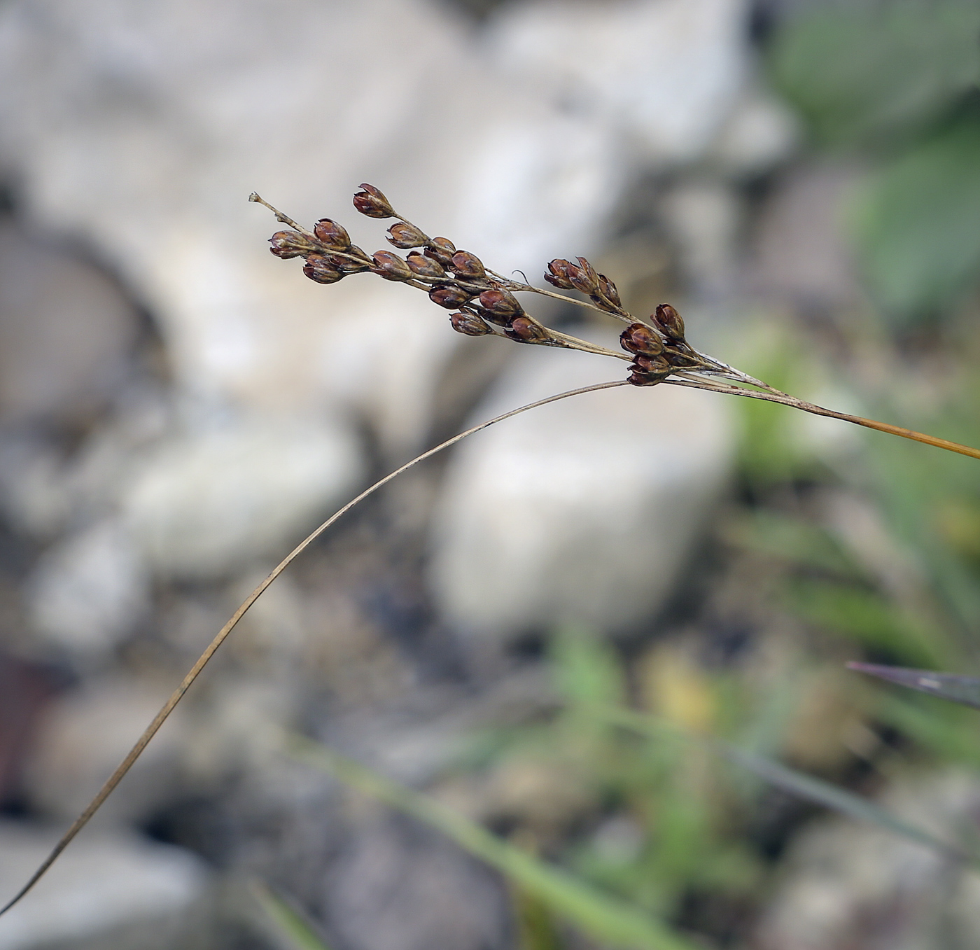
Measured from the camera, the inflorescence is 98 mm away.
Of the two, the surface at (314, 243) and the green leaf located at (792, 781), the farther is the green leaf located at (792, 781).
The segment joining the inflorescence located at (497, 294) and the green leaf located at (792, 781) has a length of 54 mm.
